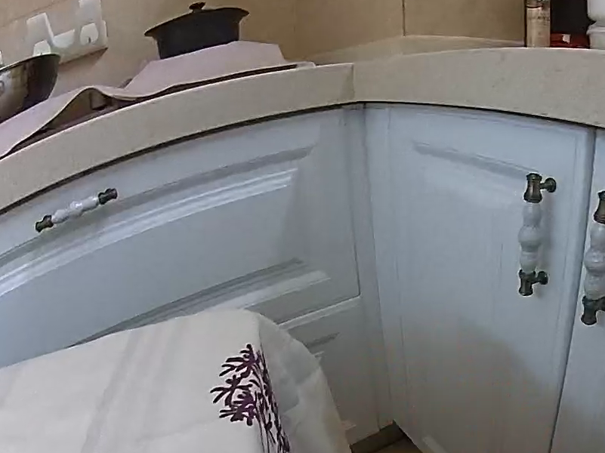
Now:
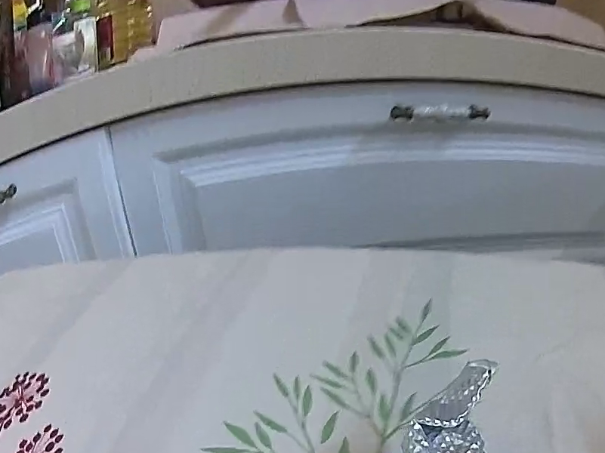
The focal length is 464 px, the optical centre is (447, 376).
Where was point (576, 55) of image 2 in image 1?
[191, 97]
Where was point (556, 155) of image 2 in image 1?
[209, 202]
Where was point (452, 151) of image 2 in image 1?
[106, 237]
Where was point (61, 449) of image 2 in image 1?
out of view
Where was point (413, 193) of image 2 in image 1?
[86, 287]
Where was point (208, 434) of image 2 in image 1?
out of view
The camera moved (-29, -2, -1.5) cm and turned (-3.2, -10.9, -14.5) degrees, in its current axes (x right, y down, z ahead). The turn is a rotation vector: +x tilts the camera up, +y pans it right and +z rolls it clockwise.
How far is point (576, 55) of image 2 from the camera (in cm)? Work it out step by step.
Same point in image 1: (191, 97)
Lens distortion: too large to triangulate
Depth by eye ~ 45.8 cm
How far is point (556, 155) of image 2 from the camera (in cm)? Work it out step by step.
Same point in image 1: (209, 202)
Lens distortion: too large to triangulate
Depth by eye ~ 57.0 cm
